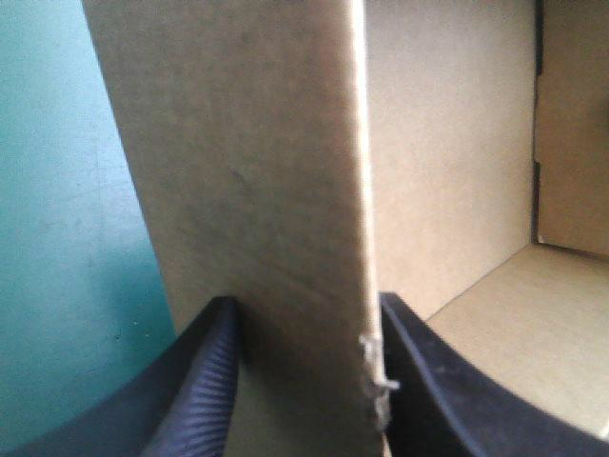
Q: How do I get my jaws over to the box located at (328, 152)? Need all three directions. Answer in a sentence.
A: To bring the fingertips to the box, the gripper must move 0.3cm right, 5.3cm up and 2.5cm back.
